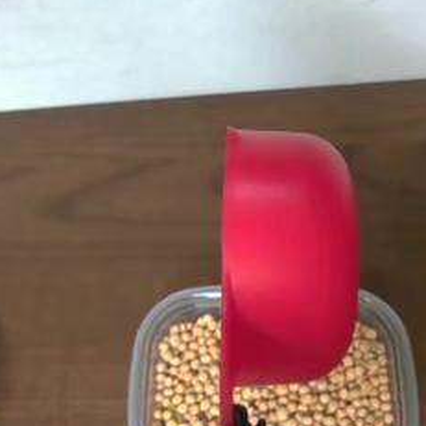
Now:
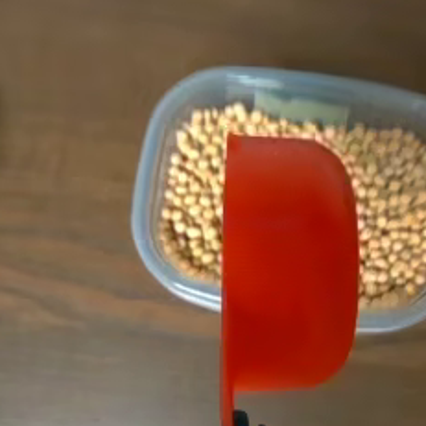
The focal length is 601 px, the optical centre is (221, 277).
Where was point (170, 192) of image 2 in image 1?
[159, 396]
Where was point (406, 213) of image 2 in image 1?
[363, 382]
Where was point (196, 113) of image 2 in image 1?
[173, 327]
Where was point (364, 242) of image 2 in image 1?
[332, 414]
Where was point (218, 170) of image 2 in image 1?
[198, 371]
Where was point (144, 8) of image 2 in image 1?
[122, 252]
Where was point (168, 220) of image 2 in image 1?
[160, 420]
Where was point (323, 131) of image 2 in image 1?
hidden
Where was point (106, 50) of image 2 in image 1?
[93, 289]
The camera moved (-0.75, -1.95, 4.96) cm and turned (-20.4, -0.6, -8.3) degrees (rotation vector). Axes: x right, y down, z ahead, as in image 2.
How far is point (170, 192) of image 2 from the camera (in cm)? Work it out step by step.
In image 1: (159, 396)
Lens distortion: small
Without the rotation = (159, 396) rotated by (20.4, 0.6, 8.3) degrees = (165, 171)
Disparity in y = 171 − 192 = -21 px
Pixels from centre = 171 − 277 = -106 px
Depth = (focal length × move down − pixels from centre × move ahead) ÷ disparity = (601 × (-1.95) − (-106) × 4.96) ÷ (-21) = (-1171.95 − (-525.76)) ÷ (-21) = -646.19 ÷ (-21) = 30.8 cm
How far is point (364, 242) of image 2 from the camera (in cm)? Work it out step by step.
In image 1: (332, 414)
Lens distortion: small
Without the rotation = (332, 414) rotated by (20.4, 0.6, 8.3) degrees = (331, 213)
Disparity in x = 331 − 364 = -33 px
Pixels from centre = 331 − 221 = 110 px
Depth = (focal length × move right − pixels from centre × move ahead) ÷ disparity = (601 × (-0.75) − 110 × 4.96) ÷ (-33) = (-450.75 − 545.6) ÷ (-33) = -996.35 ÷ (-33) = 30.2 cm
